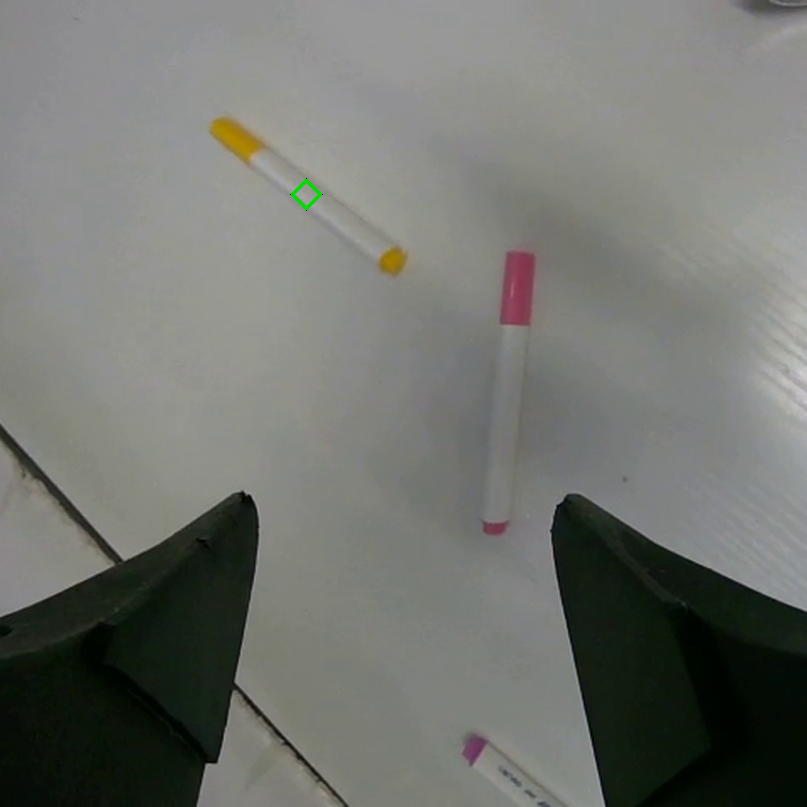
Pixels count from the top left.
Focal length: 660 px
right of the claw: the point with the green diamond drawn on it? no
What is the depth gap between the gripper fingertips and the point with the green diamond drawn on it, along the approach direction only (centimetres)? 20.1
